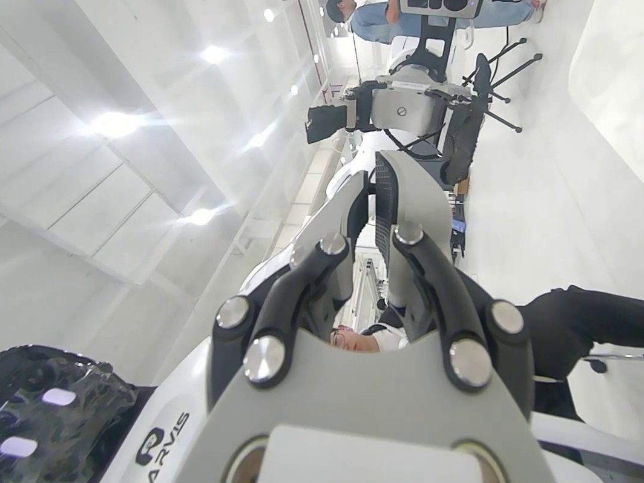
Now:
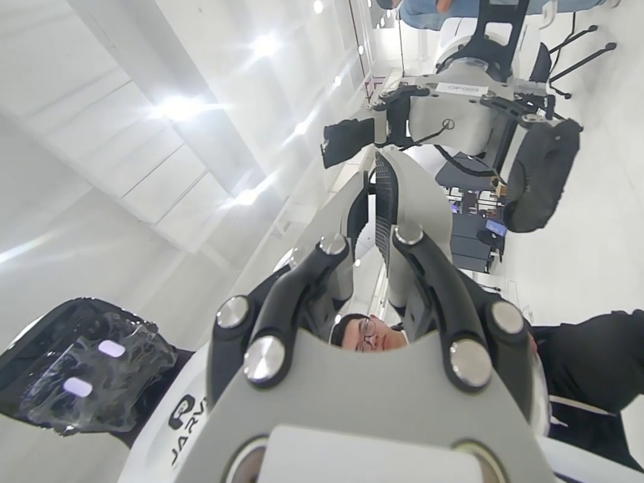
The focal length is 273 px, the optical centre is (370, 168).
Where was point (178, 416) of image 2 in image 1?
[147, 451]
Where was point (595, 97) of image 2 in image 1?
[529, 100]
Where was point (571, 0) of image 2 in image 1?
[504, 16]
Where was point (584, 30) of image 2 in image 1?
[516, 42]
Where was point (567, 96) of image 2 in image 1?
[507, 101]
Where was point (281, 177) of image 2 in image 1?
[238, 192]
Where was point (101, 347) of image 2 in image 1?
[46, 397]
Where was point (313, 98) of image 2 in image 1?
[269, 109]
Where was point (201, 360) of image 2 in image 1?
[165, 393]
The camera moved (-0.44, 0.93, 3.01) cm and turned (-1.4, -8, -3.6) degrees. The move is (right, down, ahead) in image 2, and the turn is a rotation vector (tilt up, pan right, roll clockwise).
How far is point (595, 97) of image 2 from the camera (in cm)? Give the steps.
In image 1: (529, 100)
Lens distortion: small
Corrected for the turn = (529, 100) rotated by (1.4, 8, 3.6) degrees = (591, 98)
Disparity in x = 591 − 595 = -4 px, too small to triangulate
Depth ≈ 208.4 cm
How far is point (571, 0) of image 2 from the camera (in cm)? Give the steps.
In image 1: (504, 16)
Lens distortion: small
Corrected for the turn = (504, 16) rotated by (1.4, 8, 3.6) degrees = (568, 4)
Disparity in y = 4 − 0 = 4 px, too small to triangulate
Depth ≈ 201.0 cm
